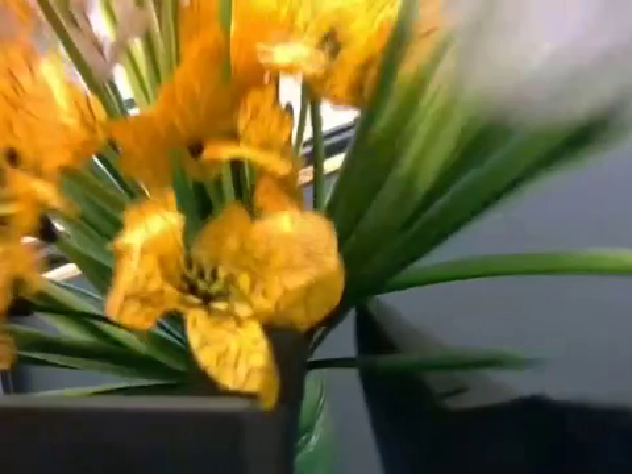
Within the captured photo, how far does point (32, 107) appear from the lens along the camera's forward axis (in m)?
0.09

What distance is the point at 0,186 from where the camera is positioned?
85 millimetres

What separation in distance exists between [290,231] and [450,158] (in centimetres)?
4.6

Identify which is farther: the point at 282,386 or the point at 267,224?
the point at 267,224

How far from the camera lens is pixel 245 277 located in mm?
85

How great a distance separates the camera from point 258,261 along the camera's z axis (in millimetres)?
86

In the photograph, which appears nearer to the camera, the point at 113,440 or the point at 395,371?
the point at 113,440

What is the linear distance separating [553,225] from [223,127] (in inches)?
14.97

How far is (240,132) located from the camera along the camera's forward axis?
9.3 centimetres

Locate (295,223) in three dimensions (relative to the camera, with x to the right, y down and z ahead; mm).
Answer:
(-4, -3, 88)

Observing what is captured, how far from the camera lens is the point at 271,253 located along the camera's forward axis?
8.6 cm

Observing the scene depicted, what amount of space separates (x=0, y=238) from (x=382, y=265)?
8.6 cm

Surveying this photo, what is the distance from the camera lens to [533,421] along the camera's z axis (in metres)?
0.04

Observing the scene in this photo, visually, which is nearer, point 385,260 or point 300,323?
point 300,323

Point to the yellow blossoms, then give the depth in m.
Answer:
(227, 269), 0.085 m

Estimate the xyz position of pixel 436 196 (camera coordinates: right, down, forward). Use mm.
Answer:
(30, -10, 107)

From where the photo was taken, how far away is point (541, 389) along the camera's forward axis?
0.31 metres

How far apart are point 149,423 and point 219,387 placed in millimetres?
27
